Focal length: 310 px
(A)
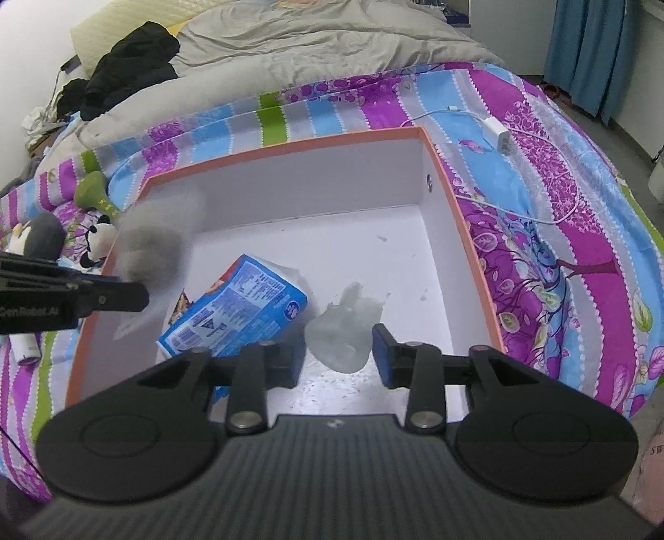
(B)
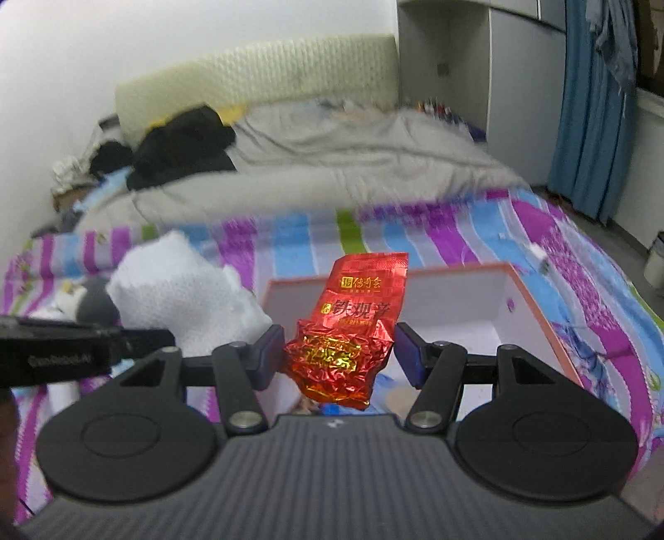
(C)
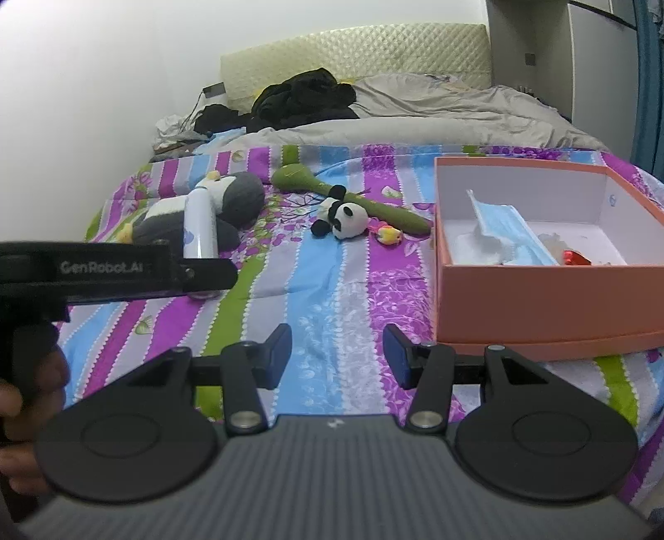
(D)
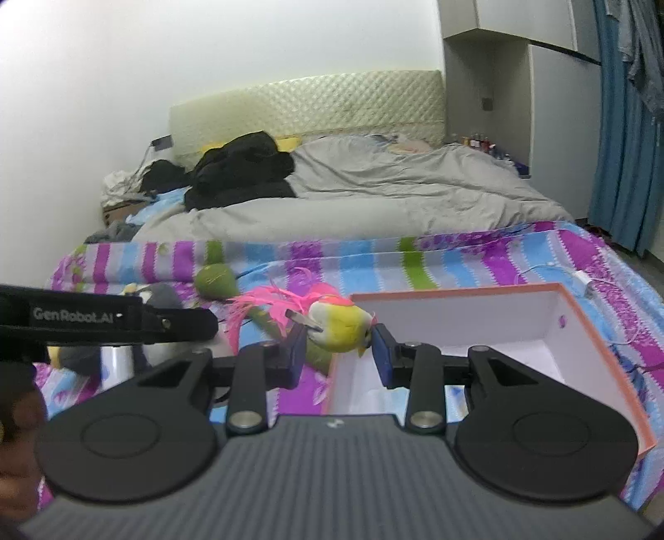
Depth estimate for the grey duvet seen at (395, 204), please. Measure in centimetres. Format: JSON {"result_cm": 77.8}
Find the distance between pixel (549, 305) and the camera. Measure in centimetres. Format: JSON {"result_cm": 39.6}
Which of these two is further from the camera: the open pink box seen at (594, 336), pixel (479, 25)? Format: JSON {"result": "pixel (479, 25)"}
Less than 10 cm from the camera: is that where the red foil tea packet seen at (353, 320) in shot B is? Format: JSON {"result": false}
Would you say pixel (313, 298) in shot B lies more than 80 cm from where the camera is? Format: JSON {"result": false}
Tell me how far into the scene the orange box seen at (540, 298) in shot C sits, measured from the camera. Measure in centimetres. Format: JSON {"result_cm": 21.6}
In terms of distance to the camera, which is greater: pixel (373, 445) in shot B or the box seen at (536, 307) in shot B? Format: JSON {"result": "box seen at (536, 307) in shot B"}
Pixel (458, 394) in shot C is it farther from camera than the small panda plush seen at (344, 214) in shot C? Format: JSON {"result": false}
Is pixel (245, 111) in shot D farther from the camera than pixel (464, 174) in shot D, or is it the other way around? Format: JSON {"result": "pixel (245, 111) in shot D"}
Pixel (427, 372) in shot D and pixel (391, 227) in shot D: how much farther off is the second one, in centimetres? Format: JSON {"result_cm": 64.9}
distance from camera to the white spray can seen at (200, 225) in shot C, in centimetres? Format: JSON {"result_cm": 47.3}
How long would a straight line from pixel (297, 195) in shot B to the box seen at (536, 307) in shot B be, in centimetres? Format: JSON {"result_cm": 53.6}
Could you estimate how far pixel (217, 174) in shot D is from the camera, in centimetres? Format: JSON {"result_cm": 106.0}
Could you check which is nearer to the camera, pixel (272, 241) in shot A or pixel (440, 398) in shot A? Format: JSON {"result": "pixel (440, 398) in shot A"}
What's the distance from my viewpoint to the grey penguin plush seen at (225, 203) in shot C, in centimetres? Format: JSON {"result_cm": 55.6}
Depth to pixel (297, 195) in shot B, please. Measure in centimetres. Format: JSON {"result_cm": 68.5}
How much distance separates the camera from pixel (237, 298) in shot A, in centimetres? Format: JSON {"result_cm": 28.6}
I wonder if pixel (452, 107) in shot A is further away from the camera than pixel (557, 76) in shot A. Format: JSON {"result": false}
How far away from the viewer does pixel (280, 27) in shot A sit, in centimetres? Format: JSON {"result_cm": 71.1}
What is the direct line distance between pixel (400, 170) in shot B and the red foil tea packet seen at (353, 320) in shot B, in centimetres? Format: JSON {"result_cm": 73.3}
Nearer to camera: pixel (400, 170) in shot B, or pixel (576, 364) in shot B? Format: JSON {"result": "pixel (576, 364) in shot B"}
